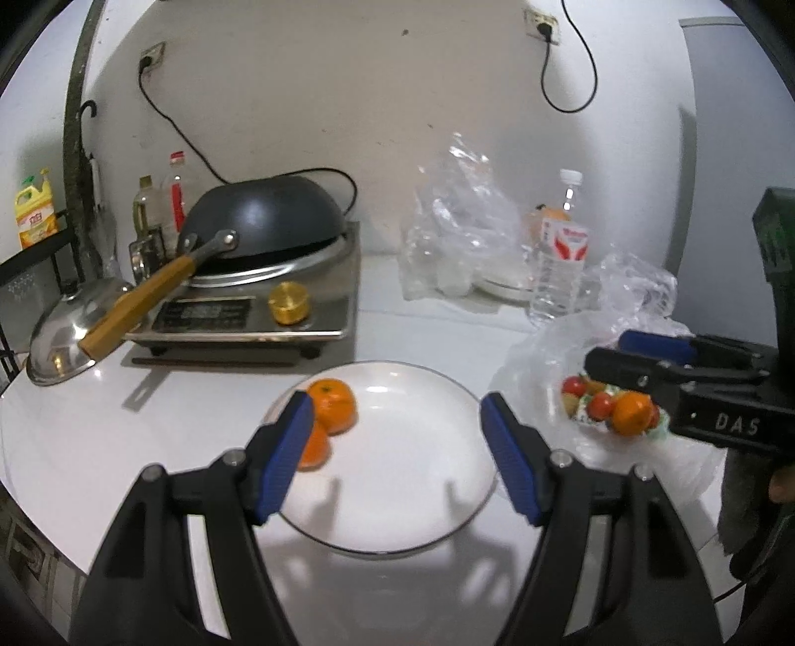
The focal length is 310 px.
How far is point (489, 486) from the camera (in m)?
0.17
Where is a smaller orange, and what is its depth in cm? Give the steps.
Position in the image: (332, 395)
Edges: (325, 379), (342, 432)
Size in the image = √((342 - 325)² + (432 - 379)²) = 56 px
True size ≈ 4.4 cm
Distance from the camera = focal length × true size / size in the image = 310 × 4.4 / 56 = 24.4 cm
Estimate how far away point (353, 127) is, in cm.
54.5
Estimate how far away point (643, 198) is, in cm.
60.6
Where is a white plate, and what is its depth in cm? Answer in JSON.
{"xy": [412, 472], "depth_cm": 20.3}
